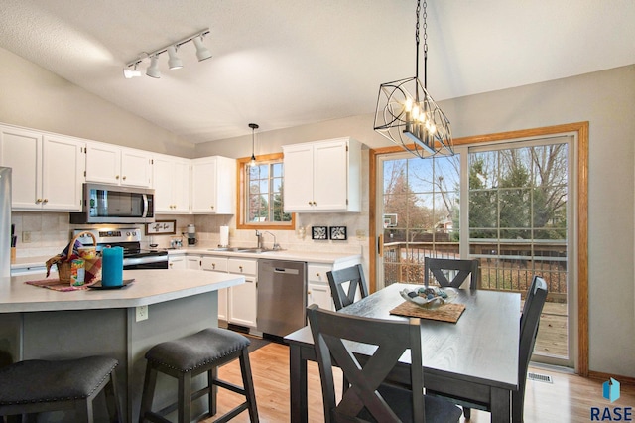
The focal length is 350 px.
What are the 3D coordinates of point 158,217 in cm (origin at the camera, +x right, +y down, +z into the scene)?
(-218, 9, 482)

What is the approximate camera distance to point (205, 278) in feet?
7.44

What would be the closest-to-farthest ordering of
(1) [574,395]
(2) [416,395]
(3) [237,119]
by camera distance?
(2) [416,395], (1) [574,395], (3) [237,119]

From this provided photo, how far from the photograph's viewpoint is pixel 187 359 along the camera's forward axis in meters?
1.70

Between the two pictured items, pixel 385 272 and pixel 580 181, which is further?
pixel 385 272

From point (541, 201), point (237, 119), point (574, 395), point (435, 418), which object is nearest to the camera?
point (435, 418)

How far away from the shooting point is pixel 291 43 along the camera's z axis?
114 inches

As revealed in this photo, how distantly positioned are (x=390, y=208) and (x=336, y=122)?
1.18 meters

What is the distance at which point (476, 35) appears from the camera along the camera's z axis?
99.7 inches

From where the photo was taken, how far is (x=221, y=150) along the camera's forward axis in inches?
201

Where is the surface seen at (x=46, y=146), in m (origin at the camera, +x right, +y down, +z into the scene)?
(-2.67, -0.64, 3.47)

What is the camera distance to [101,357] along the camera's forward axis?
5.48 ft

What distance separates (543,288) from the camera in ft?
5.12

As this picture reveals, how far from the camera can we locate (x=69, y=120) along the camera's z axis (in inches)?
156

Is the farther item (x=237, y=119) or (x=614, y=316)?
(x=237, y=119)

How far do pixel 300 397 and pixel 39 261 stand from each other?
3.11 meters

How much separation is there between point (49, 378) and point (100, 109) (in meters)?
3.68

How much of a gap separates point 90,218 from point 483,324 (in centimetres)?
389

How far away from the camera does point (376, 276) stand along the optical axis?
3.86m

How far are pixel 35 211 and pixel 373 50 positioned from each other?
145 inches

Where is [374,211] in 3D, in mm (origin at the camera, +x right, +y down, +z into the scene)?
(628, -5, 3873)

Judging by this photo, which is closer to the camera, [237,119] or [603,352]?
[603,352]

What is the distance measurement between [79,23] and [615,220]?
184 inches
